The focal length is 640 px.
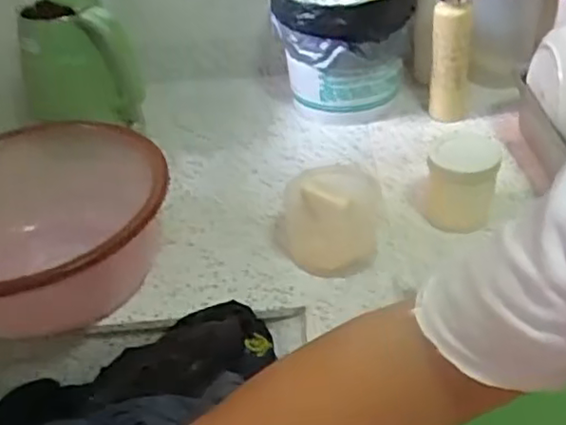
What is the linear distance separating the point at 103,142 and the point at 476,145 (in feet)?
1.51

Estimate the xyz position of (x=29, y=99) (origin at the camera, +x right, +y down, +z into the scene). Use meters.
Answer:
(-0.353, -0.158, 0.930)

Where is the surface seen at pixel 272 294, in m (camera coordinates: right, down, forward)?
(-0.011, 0.096, 0.749)

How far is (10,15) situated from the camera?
0.85 metres

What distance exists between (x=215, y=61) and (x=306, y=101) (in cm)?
25.4

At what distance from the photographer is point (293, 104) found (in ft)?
3.38

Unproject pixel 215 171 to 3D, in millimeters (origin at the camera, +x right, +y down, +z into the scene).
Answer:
(-98, -60, 950)

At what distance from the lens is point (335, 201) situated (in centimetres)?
77.4

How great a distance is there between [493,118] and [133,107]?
0.56 meters

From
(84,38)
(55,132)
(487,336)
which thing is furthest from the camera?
(84,38)

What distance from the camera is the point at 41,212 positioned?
833mm

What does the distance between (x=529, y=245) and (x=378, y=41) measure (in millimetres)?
703

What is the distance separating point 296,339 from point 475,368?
427mm

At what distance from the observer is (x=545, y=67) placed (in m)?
0.85

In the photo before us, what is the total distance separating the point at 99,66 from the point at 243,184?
0.850 feet

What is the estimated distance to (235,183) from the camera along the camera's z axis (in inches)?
36.71

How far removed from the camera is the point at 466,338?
0.31m

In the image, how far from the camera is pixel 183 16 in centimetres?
118.4

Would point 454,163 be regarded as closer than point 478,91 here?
Yes

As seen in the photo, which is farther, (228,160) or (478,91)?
(478,91)

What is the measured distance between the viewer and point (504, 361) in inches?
11.84

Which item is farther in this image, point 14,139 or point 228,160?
point 228,160

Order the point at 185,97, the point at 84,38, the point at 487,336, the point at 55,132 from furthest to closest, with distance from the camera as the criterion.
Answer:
1. the point at 185,97
2. the point at 84,38
3. the point at 55,132
4. the point at 487,336
